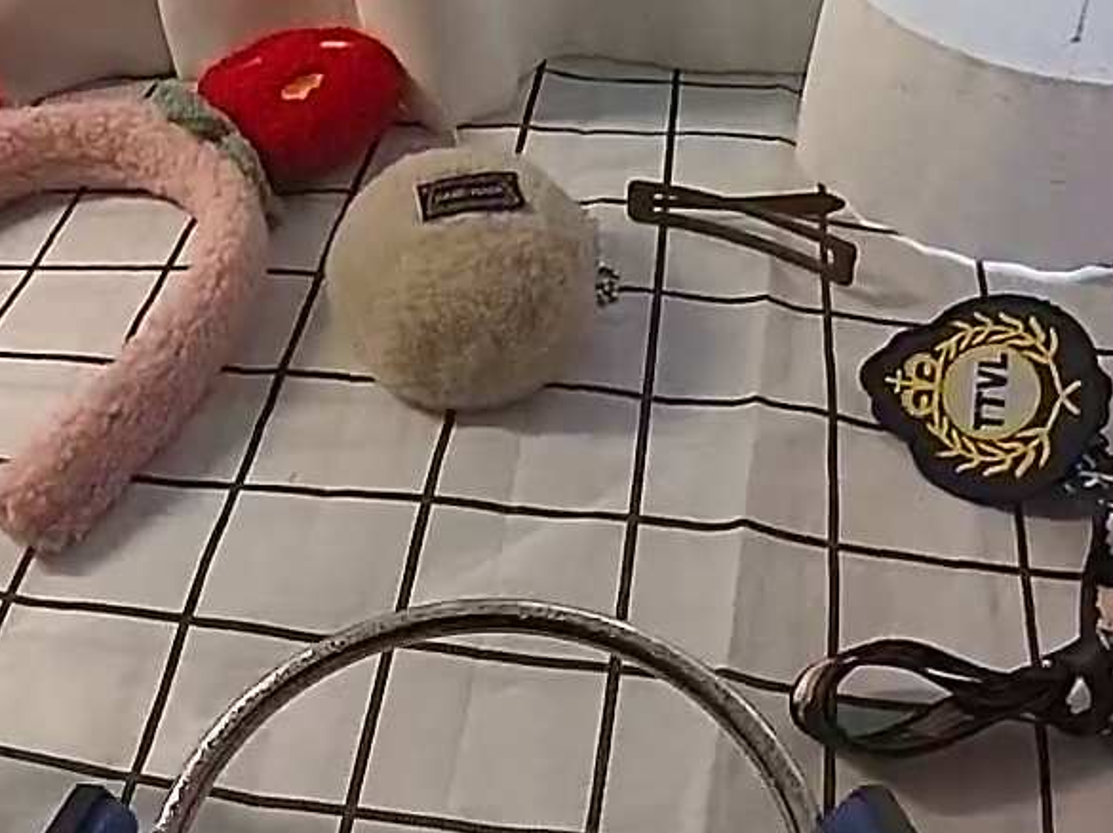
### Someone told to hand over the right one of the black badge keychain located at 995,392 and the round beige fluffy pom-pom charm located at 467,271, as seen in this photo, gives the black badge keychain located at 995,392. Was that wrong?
No

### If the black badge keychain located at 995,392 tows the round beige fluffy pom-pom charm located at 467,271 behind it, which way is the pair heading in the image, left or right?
Right

